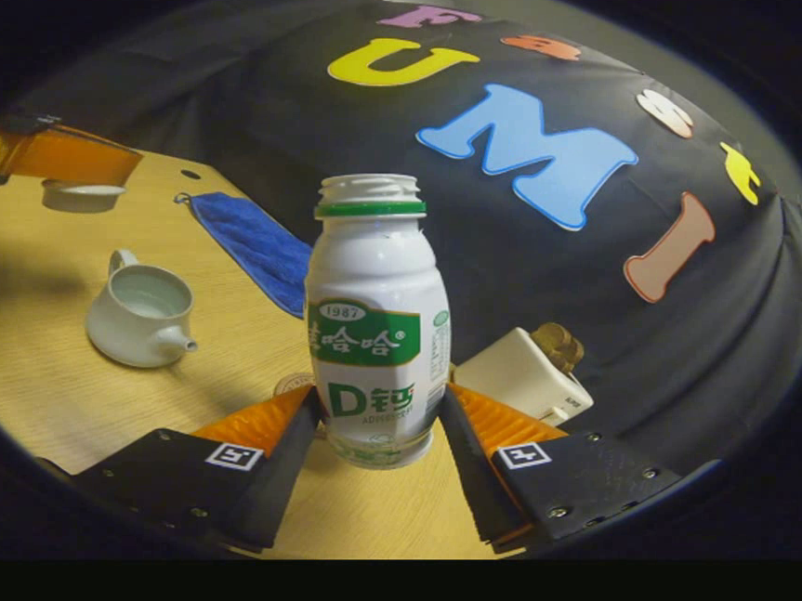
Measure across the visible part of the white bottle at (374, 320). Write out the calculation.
Physical span ≈ 5.5 cm
Opposite edges: (307, 326), (449, 315)
Span in the image = √((449 - 307)² + (326 - 315)²) = 142 px
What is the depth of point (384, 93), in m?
0.430
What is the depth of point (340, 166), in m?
0.498
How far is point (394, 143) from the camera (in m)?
0.452
